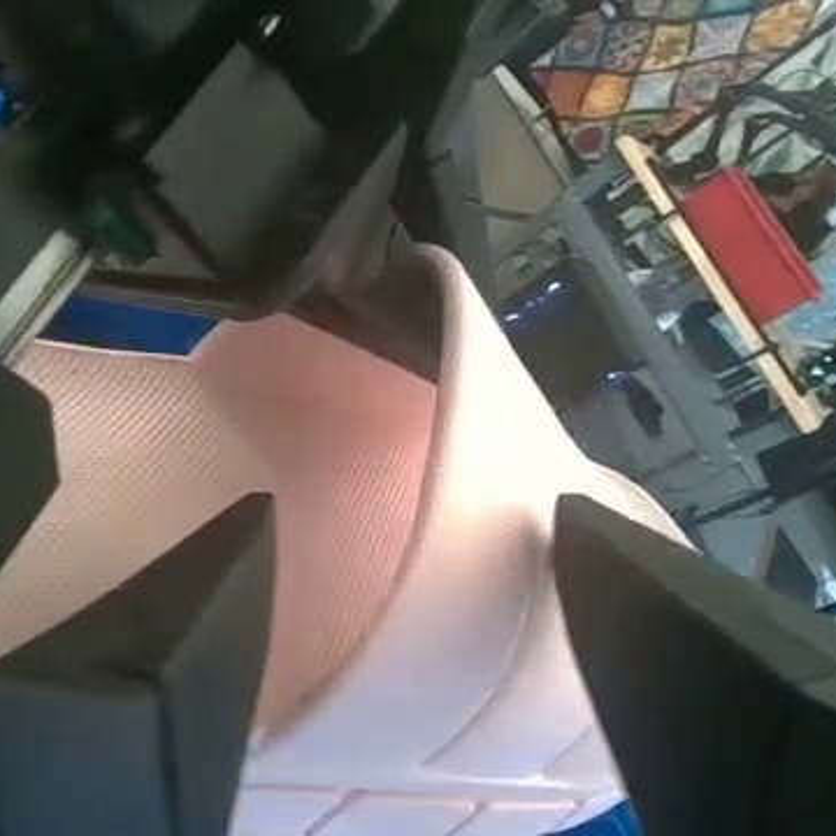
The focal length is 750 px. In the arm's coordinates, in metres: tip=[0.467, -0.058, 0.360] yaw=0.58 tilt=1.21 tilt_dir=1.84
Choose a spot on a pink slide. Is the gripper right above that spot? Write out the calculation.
Pink slide: at (428, 734)
Spot straight below the gripper: (402, 544)
Error right in the picture ≈ 0.014 m
Error up in the picture ≈ -0.021 m
Picture right, in the arm's axes = (cos(yaw), sin(yaw)) = (cos(0.58), sin(0.58)) = (0.836, 0.548)
Picture up, in the arm's axes = (-sin(yaw), cos(yaw)) = (-0.548, 0.836)
Move = error right × picture right + error up × picture up = 0.014 × (0.836, 0.548) + (-0.021) × (-0.548, 0.836) = (0.023, -0.010) m
Goal = tip + move = (0.467, -0.058) + (0.023, -0.010) = (0.490, -0.068) m
Distance to move = √(0.023² + (-0.010)²) = 0.025 m
Lined up (within 0.02 m)? 0.025 ≥ 0.02, so no
